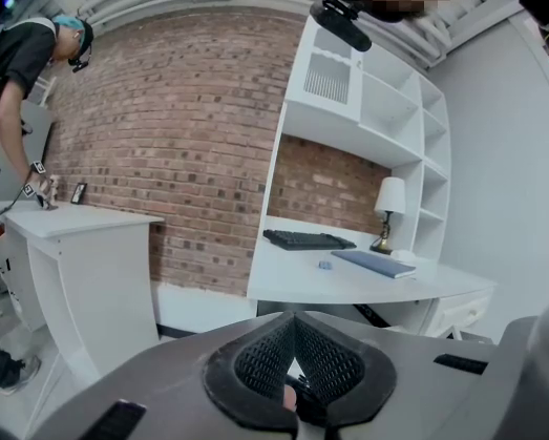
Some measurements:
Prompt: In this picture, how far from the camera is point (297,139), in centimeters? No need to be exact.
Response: It's roughly 82 centimeters from the lens.

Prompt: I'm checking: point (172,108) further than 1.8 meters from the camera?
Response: no

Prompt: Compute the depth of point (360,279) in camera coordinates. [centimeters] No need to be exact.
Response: About 25 centimeters.

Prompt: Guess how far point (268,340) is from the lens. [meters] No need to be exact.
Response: 0.07 meters from the camera.

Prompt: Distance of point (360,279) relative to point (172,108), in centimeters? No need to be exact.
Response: About 119 centimeters, straight-line.

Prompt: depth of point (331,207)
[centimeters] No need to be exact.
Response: 86 centimeters or so.

